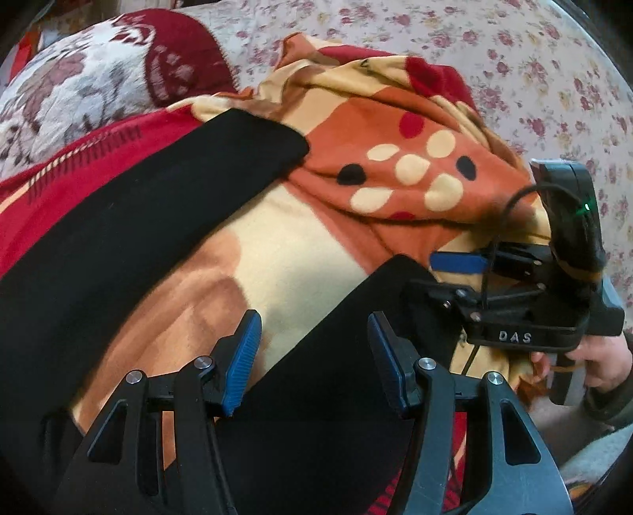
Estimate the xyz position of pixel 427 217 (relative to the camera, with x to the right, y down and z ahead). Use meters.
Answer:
(0.095, -0.035, 0.185)

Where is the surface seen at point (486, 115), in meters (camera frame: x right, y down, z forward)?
(0.226, -0.189, 0.216)

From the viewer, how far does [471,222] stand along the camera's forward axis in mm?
183

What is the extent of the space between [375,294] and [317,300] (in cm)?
4.2

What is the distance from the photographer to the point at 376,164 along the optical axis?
0.679 ft

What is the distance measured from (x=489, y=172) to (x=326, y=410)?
248 mm

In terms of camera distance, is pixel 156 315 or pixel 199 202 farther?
pixel 199 202

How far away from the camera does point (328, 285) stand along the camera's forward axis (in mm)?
177

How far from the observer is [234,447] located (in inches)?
3.77

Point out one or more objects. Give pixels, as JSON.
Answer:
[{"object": "floral bedsheet", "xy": [514, 59]}]

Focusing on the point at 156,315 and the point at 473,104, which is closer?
the point at 156,315

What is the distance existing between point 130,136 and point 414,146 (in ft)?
1.007

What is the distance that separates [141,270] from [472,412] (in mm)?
177

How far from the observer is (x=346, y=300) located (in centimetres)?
16.5

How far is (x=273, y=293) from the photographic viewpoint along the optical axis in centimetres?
15.7

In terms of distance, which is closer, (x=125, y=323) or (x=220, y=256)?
(x=125, y=323)

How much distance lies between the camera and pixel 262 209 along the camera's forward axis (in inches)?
7.34

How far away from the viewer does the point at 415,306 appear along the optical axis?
17.4 cm
